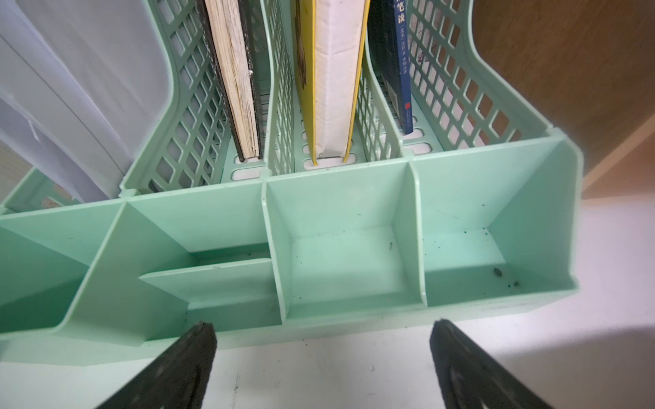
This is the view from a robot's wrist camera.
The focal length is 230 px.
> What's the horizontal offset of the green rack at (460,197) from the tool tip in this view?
Right: 3.6in.
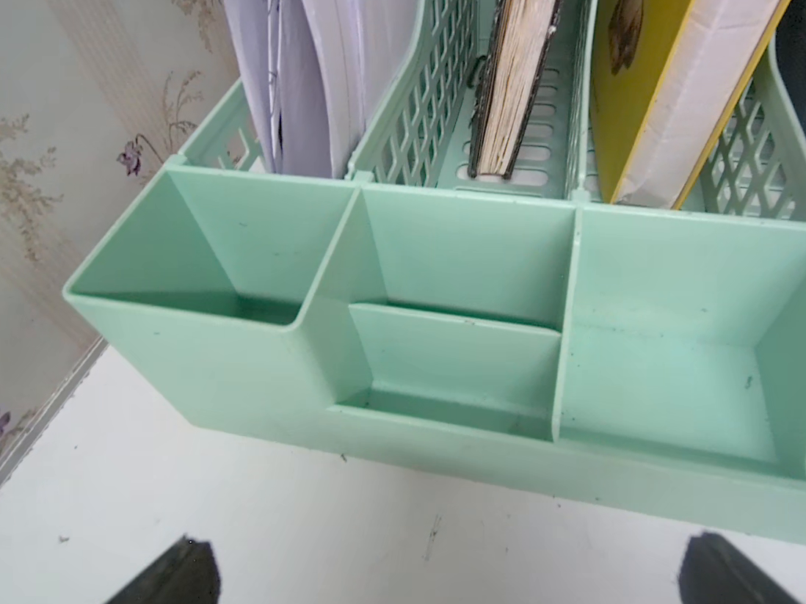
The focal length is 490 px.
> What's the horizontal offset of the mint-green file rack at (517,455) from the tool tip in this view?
Right: 0.9in.
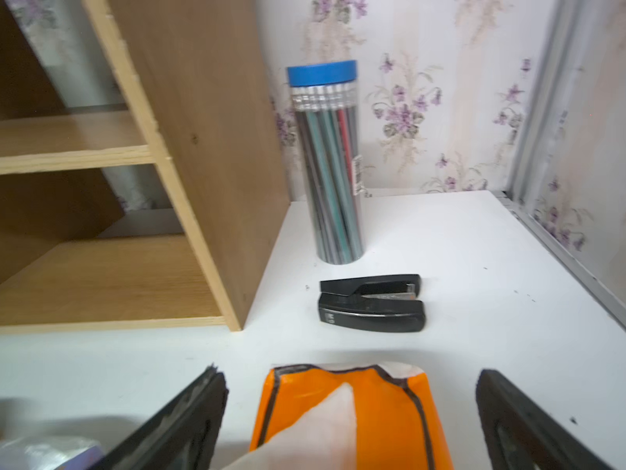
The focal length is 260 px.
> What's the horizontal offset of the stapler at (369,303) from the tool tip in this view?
Right: 0.9in.
